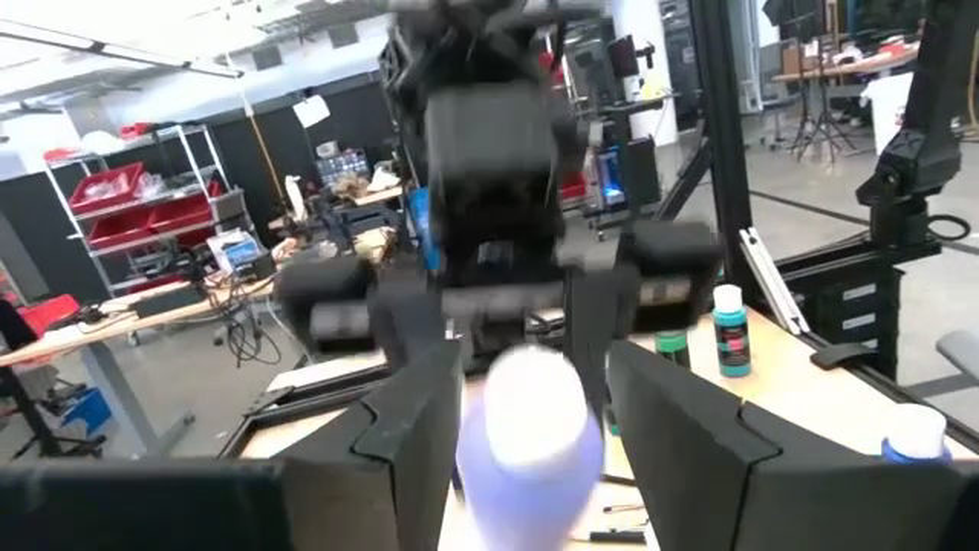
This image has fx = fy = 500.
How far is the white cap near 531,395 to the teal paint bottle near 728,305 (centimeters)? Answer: 45.3 cm.
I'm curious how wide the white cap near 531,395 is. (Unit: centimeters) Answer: 3.0 cm.
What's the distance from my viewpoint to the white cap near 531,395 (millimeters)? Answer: 137 mm.
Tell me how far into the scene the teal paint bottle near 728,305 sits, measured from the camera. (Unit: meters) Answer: 0.522 m.
